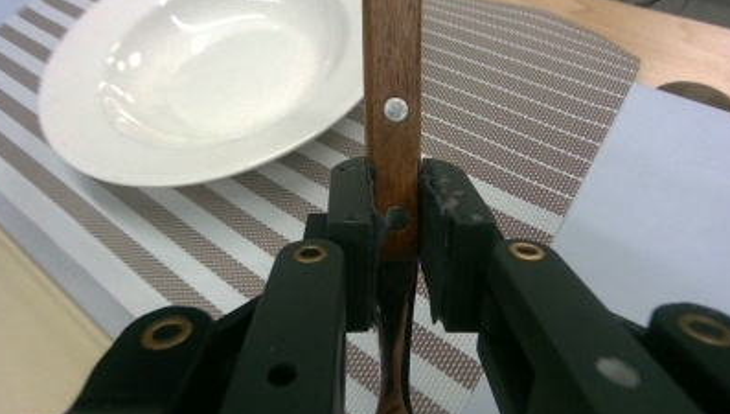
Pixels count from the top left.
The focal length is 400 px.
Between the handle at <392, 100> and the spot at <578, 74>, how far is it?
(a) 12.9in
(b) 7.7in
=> (b)
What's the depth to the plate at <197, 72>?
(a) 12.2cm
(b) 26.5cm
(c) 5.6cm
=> (b)
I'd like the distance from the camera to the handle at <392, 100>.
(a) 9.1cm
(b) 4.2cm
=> (a)
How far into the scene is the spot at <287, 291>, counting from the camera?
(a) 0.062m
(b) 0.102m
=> (a)
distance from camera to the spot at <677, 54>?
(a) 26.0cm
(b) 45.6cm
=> (a)
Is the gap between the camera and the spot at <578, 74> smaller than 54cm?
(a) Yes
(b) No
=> (a)
